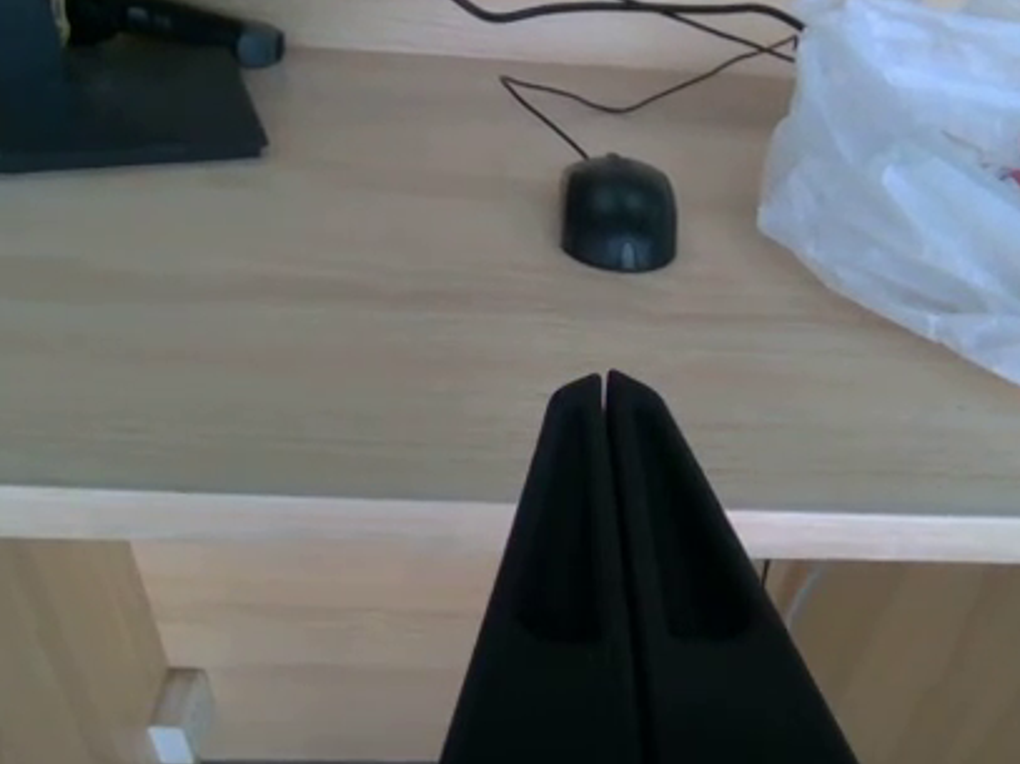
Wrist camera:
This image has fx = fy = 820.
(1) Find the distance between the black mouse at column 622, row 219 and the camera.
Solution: about 0.345 m
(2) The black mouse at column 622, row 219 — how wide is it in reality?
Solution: about 0.049 m
